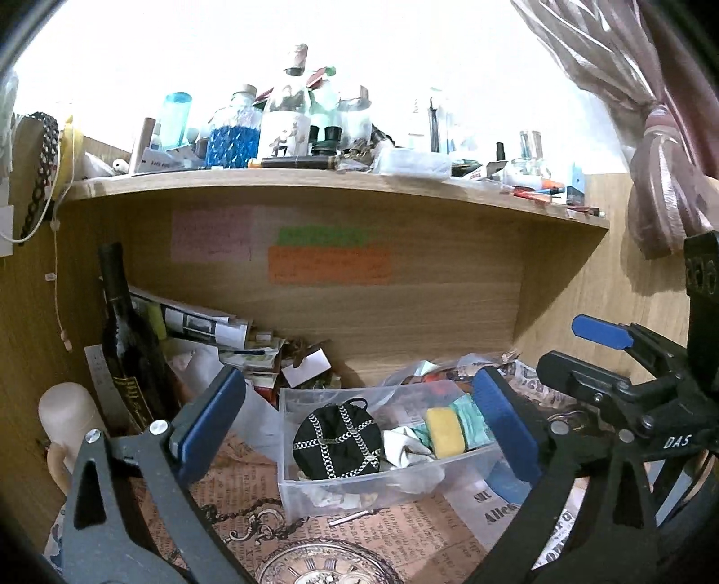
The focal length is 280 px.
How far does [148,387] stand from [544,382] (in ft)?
1.096

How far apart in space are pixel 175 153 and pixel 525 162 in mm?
501

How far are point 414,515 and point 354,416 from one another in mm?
145

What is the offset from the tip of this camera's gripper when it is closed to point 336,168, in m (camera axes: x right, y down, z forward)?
(-0.019, -0.136, 0.083)

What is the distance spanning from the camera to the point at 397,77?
0.405 meters

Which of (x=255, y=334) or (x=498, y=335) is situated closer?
(x=255, y=334)

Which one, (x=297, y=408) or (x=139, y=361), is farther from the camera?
(x=297, y=408)

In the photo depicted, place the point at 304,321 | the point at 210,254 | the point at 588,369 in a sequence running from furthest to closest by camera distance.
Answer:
the point at 304,321, the point at 210,254, the point at 588,369

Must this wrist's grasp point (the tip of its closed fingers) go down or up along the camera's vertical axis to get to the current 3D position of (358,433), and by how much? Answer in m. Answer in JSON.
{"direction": "down", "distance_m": 0.127}

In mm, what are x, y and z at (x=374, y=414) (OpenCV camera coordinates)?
(23, 198, 411)

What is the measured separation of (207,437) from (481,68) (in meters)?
0.723

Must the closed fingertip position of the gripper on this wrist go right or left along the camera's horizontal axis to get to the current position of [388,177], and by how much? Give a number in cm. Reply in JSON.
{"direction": "right", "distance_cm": 2.5}

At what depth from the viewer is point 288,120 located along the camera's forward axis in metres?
0.221

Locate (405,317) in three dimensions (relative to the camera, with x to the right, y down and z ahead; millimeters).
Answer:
(84, 50, 501)

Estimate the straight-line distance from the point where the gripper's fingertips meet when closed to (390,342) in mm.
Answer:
385

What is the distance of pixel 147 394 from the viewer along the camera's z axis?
20.8 centimetres

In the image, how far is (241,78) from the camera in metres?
0.353

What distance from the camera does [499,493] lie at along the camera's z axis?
236mm

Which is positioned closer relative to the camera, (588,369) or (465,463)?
(588,369)

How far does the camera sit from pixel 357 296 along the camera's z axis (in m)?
0.473

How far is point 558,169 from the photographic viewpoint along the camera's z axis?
0.375 m

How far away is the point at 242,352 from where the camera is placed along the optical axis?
1.123 ft

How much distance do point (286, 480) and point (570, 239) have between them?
562 millimetres

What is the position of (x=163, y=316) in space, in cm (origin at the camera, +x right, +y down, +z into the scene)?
(-24.6, 3.3, 28.2)

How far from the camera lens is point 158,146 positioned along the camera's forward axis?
228mm

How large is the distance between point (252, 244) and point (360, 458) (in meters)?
0.345

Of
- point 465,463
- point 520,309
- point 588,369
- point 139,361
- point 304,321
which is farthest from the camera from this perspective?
point 520,309
